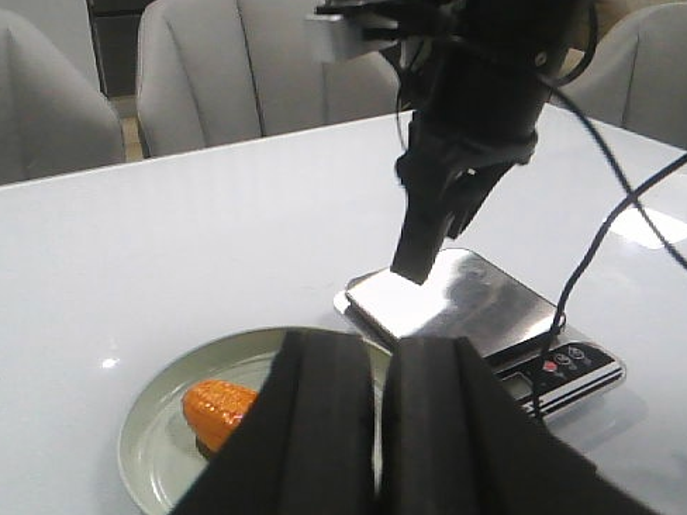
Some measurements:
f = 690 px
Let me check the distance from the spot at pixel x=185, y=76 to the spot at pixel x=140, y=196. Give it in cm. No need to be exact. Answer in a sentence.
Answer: The direct distance between the spot at pixel x=185, y=76 and the spot at pixel x=140, y=196 works out to 43 centimetres.
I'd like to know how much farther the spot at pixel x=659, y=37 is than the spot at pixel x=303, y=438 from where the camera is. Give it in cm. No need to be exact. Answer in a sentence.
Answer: The depth gap between the spot at pixel x=303, y=438 and the farther spot at pixel x=659, y=37 is 102 centimetres.
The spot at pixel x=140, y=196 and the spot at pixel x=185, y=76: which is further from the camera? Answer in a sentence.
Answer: Between the spot at pixel x=140, y=196 and the spot at pixel x=185, y=76, the greater distance from the camera belongs to the spot at pixel x=185, y=76.
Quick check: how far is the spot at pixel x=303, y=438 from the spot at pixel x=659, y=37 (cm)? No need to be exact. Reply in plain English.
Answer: Straight-line distance, the spot at pixel x=303, y=438 to the spot at pixel x=659, y=37: 121 centimetres.
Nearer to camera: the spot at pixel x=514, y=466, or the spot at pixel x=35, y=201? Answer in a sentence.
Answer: Comparing how far the spot at pixel x=514, y=466 and the spot at pixel x=35, y=201 are from the camera, the nearer is the spot at pixel x=514, y=466.
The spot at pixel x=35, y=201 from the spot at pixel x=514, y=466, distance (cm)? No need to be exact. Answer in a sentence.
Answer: The straight-line distance between the spot at pixel x=35, y=201 and the spot at pixel x=514, y=466 is 82 centimetres.
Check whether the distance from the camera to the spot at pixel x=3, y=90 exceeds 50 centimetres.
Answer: yep
